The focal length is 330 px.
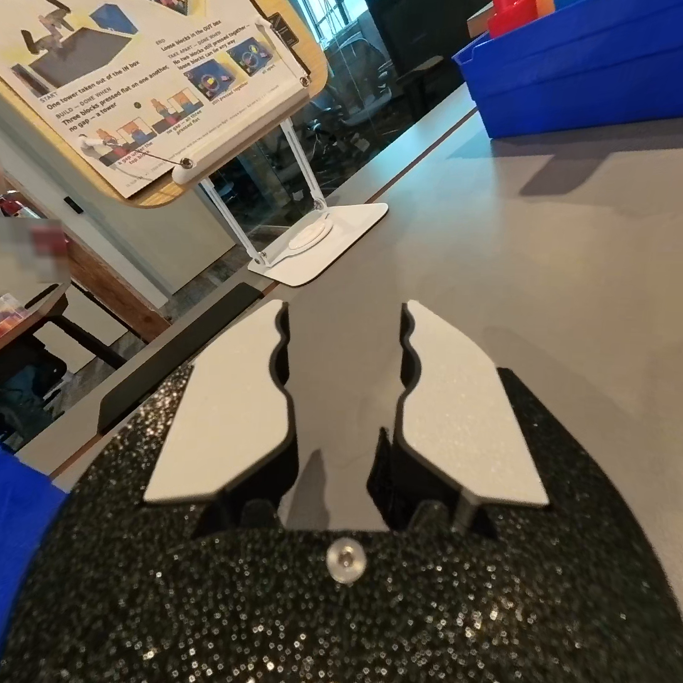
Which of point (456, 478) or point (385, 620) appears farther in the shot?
point (456, 478)

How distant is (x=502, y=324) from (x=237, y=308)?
1.120ft

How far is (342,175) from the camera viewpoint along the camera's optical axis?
3.401 meters

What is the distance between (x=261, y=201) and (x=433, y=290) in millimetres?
4165

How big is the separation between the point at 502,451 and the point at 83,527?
3.11 inches

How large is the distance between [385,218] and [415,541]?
406 millimetres

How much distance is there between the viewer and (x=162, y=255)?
11.169 feet

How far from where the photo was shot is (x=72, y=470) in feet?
1.200

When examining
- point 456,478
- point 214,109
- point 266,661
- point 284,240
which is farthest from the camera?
point 284,240

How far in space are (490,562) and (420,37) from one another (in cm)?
161.9

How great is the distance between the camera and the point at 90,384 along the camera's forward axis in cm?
284.8

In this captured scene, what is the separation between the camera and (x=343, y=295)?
332 millimetres

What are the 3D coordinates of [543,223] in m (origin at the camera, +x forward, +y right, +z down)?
(0.252, 0.155, -0.092)

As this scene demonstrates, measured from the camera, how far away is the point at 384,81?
3.030 metres

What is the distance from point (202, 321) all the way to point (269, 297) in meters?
0.133

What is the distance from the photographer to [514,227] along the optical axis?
0.267 m

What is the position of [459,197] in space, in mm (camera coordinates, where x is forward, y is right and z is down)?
(348, 125, -154)

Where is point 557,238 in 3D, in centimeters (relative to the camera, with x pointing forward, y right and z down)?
(23.3, 15.3, -7.4)

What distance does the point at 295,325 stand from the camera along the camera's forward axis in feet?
1.110

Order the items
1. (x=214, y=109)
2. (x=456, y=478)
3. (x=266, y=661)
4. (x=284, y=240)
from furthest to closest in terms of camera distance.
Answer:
(x=284, y=240), (x=214, y=109), (x=456, y=478), (x=266, y=661)

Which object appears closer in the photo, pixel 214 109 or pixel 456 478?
pixel 456 478

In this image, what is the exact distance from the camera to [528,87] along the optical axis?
32.5cm
